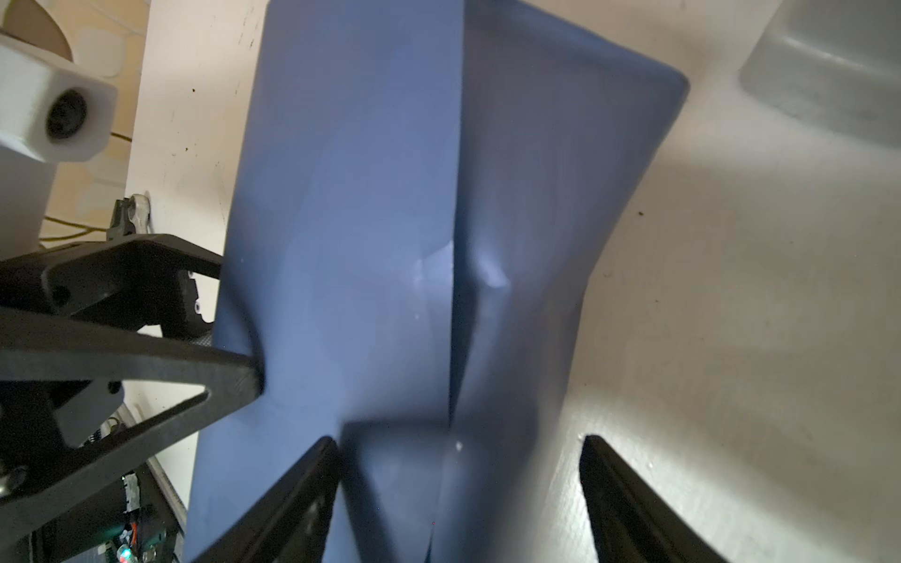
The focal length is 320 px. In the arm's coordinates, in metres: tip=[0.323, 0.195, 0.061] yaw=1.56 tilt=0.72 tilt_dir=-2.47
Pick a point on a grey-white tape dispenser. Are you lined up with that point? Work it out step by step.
Grey-white tape dispenser: pixel (829, 72)
Going straight down, the gripper lands at: (518, 403)
Offset right in the picture ≈ 0.096 m
Offset up in the picture ≈ 0.101 m
Picture right, in the arm's axes = (cos(yaw), sin(yaw)) = (cos(1.56), sin(1.56)) = (0.011, 1.000)
Picture up, in the arm's axes = (-sin(yaw), cos(yaw)) = (-1.000, 0.011)
Move = offset right · picture right + offset up · picture up = 0.096 · (0.011, 1.000) + 0.101 · (-1.000, 0.011) = (-0.100, 0.097) m
Goal = tip + move = (0.323, 0.195) + (-0.100, 0.097) = (0.223, 0.292) m
Length of the move = √((-0.100)² + 0.097²) = 0.139 m
Lined up (within 0.02 m)? 0.139 ≥ 0.02, so no
